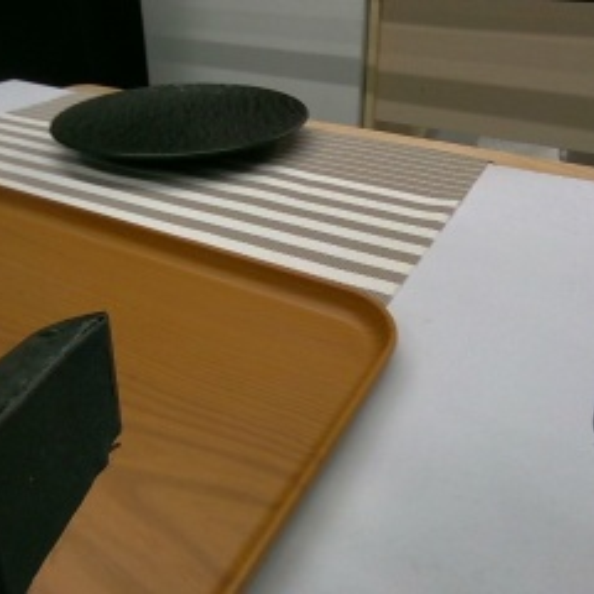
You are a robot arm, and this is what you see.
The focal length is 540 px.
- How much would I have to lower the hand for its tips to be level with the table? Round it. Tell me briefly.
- I'd estimate 8 centimetres.
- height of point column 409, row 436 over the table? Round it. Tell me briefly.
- It's 0 centimetres up.
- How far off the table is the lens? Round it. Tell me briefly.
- It's 15 centimetres up.
